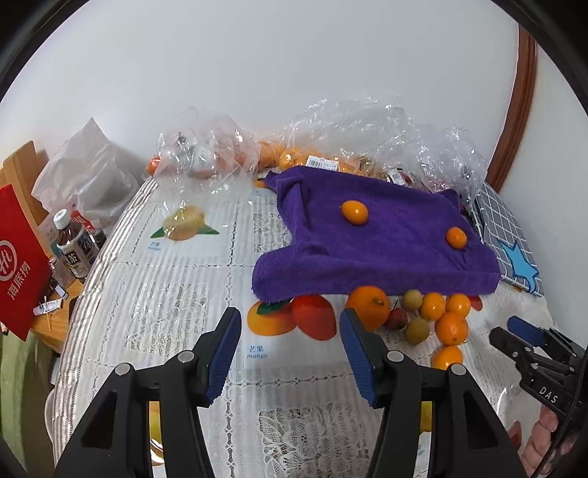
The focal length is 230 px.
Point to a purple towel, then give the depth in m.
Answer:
(371, 235), 0.300 m

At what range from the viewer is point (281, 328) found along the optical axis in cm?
19.4

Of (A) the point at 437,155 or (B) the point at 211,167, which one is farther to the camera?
(A) the point at 437,155

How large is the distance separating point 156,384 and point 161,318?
136mm

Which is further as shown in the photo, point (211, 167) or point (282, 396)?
point (211, 167)

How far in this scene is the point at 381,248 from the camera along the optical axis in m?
0.29

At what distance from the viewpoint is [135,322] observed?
0.17 m

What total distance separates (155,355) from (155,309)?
0.05 metres

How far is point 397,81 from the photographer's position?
356 millimetres

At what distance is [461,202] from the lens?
0.40m

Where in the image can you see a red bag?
(20, 261)

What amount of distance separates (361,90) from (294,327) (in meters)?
0.48

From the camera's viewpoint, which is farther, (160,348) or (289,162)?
(289,162)

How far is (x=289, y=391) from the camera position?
155mm

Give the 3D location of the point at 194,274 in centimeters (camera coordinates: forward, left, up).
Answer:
(22.0, 9.9, -2.0)

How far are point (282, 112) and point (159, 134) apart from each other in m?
0.28

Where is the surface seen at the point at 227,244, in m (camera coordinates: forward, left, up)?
(0.255, 0.073, 0.012)

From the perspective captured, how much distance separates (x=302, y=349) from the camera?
182 mm

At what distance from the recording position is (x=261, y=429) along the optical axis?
129 mm

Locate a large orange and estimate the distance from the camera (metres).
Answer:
(368, 308), 0.185 metres
